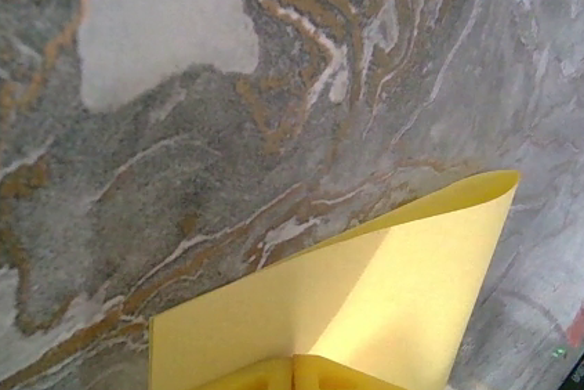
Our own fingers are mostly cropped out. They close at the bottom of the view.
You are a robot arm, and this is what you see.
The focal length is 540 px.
Operator: how far till the fingertips are even with the paper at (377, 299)
Robot: 2.0 centimetres
Operator: How much do the fingers need to go left or right to get in line with the paper?
Robot: right: 1.8 centimetres
Operator: In the tool frame, what's the up-or-down component of the offset to the paper from the tool axis?
Robot: up: 0.3 centimetres
